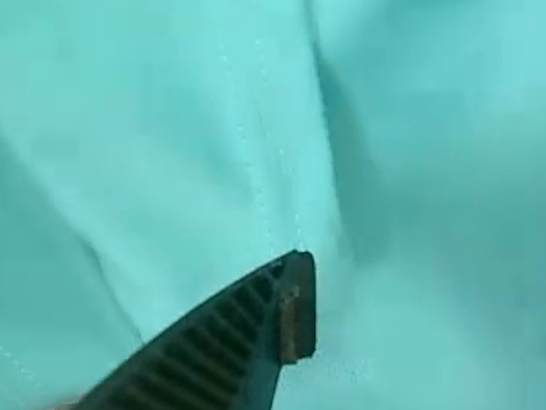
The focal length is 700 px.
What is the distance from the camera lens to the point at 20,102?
14.4cm

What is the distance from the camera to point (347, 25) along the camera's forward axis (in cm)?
12.8

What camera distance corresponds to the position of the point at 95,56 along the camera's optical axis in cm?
13.9

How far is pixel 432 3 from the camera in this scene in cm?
12.4

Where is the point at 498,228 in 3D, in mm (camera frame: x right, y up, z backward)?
(47, -5, -142)

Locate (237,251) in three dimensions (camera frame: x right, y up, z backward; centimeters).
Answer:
(-0.8, -1.0, -15.3)

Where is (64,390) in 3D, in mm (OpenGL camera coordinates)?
(-53, -47, -191)

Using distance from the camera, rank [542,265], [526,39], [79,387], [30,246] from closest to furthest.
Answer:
[526,39] → [542,265] → [30,246] → [79,387]

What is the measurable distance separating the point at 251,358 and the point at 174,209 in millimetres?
53

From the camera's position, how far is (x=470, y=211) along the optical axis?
0.464 ft

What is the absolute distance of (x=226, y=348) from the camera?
10.7cm

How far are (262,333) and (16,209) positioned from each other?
0.074m

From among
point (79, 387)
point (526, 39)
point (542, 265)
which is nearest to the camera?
point (526, 39)

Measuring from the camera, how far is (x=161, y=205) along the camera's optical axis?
15.1 cm

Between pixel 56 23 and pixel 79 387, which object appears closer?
pixel 56 23

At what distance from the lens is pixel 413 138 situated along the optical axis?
13.6cm

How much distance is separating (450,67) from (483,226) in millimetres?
35

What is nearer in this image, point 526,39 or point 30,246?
point 526,39

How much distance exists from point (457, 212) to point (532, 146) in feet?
0.068

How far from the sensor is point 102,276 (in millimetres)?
165

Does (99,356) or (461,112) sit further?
(99,356)

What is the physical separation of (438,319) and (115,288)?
0.241 feet

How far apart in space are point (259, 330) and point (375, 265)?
0.154 ft
